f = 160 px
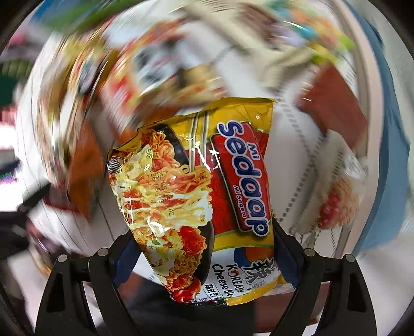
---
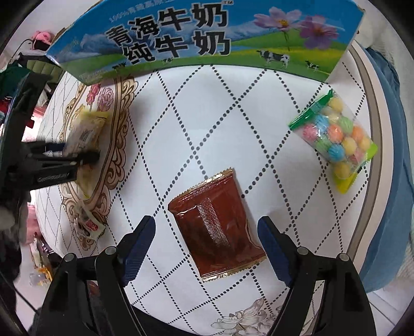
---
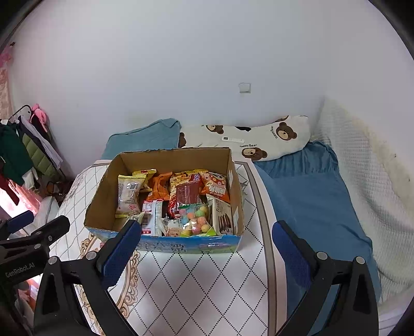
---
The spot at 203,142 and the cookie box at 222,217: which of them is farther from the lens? The spot at 203,142
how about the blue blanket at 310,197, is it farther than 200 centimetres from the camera No
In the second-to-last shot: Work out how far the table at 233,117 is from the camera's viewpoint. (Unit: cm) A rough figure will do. About 14 centimetres
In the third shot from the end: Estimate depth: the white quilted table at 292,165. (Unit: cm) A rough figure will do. About 12 centimetres
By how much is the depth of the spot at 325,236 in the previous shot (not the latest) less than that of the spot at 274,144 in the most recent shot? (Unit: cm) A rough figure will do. 88 centimetres
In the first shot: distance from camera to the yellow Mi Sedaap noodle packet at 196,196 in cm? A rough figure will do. About 7 centimetres
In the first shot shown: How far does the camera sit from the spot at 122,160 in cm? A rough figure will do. About 8 centimetres
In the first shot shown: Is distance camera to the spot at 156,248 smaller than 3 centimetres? No
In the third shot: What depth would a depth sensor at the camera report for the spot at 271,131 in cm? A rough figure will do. About 103 centimetres
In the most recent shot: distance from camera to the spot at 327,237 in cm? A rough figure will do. About 57 centimetres
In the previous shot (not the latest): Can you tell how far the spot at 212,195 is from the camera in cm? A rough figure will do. About 14 centimetres
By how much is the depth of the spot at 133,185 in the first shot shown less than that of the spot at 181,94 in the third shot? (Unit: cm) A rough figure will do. 98 centimetres
